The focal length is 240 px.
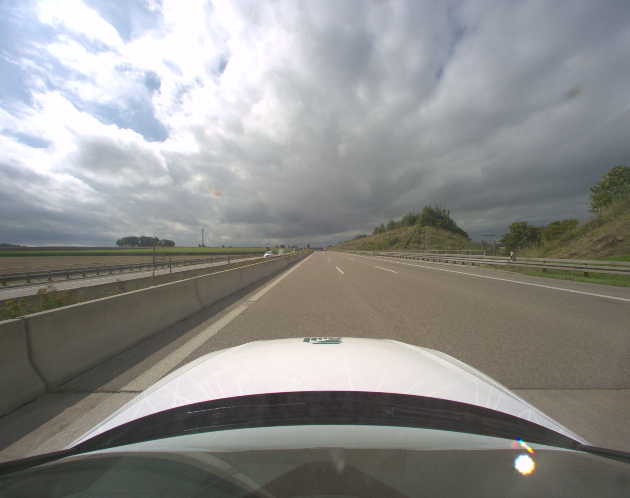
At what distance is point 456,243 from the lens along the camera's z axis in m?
55.1

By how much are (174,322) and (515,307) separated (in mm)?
8058

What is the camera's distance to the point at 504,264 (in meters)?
15.8

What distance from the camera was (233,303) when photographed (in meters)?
6.69

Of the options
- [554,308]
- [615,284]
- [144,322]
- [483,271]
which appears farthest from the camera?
[483,271]

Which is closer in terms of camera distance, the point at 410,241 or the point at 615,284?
the point at 615,284

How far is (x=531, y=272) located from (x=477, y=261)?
4.80 meters

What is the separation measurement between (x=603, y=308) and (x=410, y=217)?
71.9 metres

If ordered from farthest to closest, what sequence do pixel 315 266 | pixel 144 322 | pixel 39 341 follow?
pixel 315 266 > pixel 144 322 > pixel 39 341

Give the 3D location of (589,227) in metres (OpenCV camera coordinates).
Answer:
(20.38, -1.45, 17.79)

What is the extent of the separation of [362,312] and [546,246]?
21644 mm

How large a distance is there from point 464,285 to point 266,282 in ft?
28.2

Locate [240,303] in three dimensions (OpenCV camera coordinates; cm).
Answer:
(-230, 159, 684)

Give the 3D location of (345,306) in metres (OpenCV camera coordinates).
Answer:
(0.67, 1.54, 6.23)

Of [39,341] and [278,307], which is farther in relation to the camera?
[278,307]

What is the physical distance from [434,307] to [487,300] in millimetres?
2125

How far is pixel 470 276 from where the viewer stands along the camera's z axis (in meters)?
12.8

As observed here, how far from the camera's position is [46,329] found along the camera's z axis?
2794 millimetres

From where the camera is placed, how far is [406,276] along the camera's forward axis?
1303 centimetres

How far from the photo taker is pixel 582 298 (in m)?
6.98

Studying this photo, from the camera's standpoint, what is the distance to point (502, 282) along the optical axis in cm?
1043

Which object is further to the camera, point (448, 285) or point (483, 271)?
point (483, 271)

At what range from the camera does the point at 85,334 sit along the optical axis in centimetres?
326
